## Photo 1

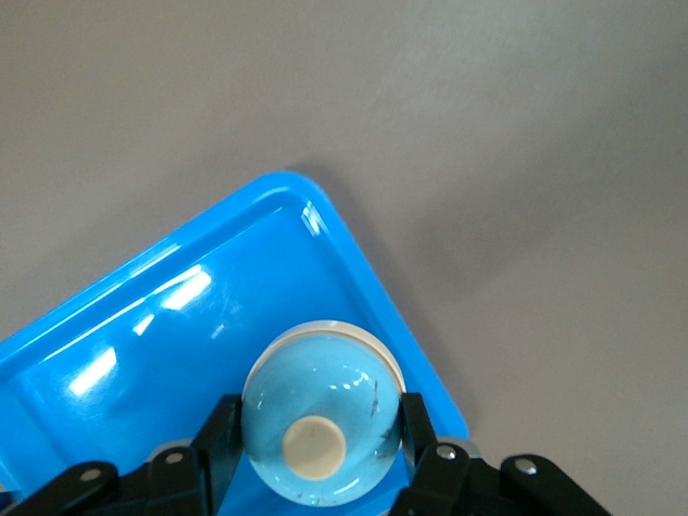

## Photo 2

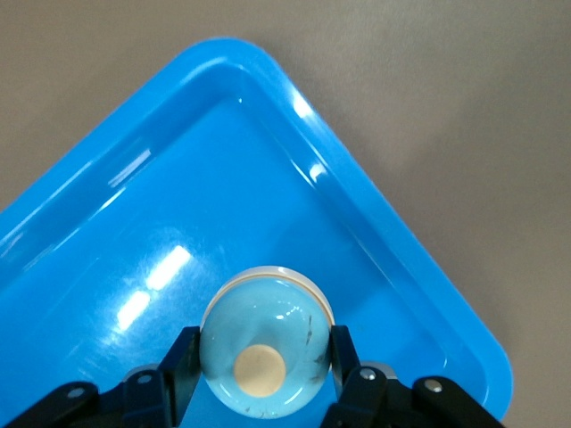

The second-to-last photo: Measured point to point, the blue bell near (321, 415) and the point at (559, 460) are 308 mm apart.
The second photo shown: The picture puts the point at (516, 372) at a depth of 216 mm.
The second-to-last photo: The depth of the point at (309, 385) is 134 mm.
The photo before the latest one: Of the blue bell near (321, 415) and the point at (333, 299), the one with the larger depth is the point at (333, 299).
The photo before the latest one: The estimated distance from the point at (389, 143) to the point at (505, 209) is 102 mm.
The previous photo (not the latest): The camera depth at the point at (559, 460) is 344 mm.
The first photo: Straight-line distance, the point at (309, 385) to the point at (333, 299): 196 mm.
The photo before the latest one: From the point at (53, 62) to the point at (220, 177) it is 148 mm.
